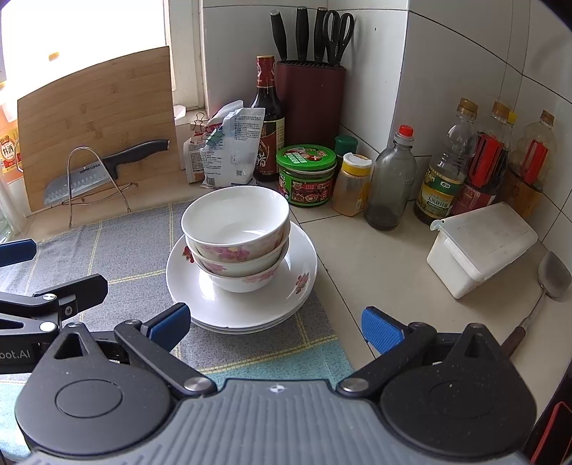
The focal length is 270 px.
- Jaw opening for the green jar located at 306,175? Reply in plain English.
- To grasp the green jar located at 306,175, the gripper must open about 9.1 cm.
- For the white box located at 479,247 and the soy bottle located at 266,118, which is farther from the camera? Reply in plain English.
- Out of the white box located at 479,247 and the soy bottle located at 266,118, the one further from the camera is the soy bottle.
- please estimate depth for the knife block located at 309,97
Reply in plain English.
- Seen from the camera, the knife block located at 309,97 lies at a depth of 42.0 cm.
